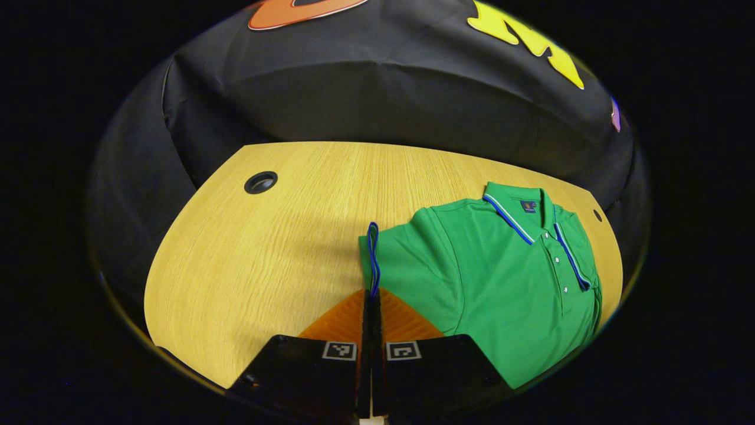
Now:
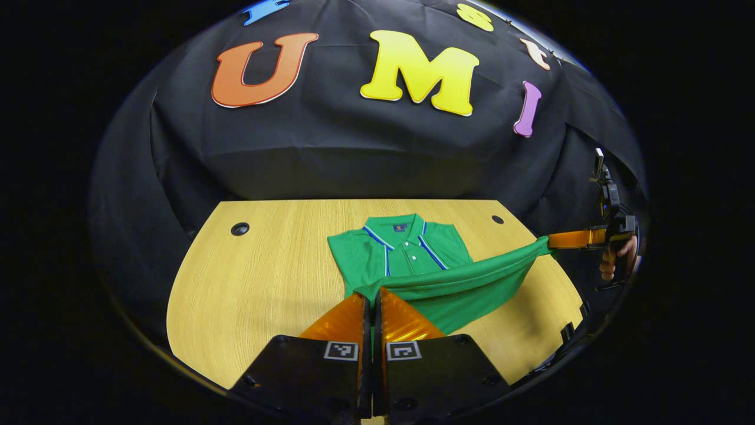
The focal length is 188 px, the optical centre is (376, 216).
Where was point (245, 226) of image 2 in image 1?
[271, 178]
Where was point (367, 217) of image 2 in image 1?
[484, 182]
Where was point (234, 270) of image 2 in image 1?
[231, 261]
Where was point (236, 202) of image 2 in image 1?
[267, 145]
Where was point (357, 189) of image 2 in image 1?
[461, 139]
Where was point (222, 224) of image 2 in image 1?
[236, 174]
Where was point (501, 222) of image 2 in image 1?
[600, 219]
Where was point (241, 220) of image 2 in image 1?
[267, 168]
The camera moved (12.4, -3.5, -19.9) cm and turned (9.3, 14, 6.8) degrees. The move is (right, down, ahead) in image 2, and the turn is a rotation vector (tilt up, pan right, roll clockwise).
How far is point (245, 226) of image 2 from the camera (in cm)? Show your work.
In image 1: (271, 178)
Lens distortion: too large to triangulate
Estimated depth ≈ 41.0 cm
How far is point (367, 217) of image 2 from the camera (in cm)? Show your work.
In image 1: (484, 182)
Lens distortion: too large to triangulate
Estimated depth ≈ 51.7 cm
